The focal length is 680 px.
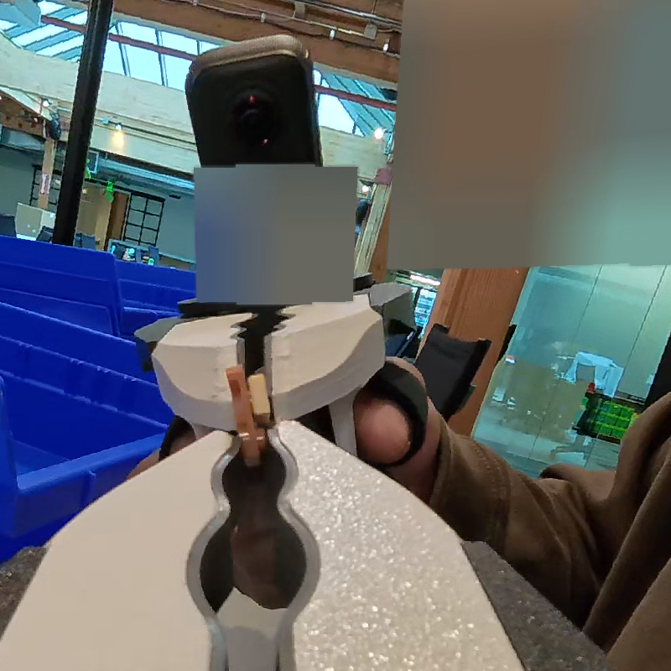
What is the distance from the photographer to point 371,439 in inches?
7.86

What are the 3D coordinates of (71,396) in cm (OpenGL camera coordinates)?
(-20.2, -5.0, -49.4)

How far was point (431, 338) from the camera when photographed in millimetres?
1353

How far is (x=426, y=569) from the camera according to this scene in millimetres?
87

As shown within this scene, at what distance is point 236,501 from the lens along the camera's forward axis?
0.120 metres

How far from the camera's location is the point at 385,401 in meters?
0.205

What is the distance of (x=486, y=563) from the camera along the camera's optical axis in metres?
0.090

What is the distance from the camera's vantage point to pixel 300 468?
0.110m

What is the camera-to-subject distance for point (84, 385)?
1.622 feet

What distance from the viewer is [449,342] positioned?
3.816ft
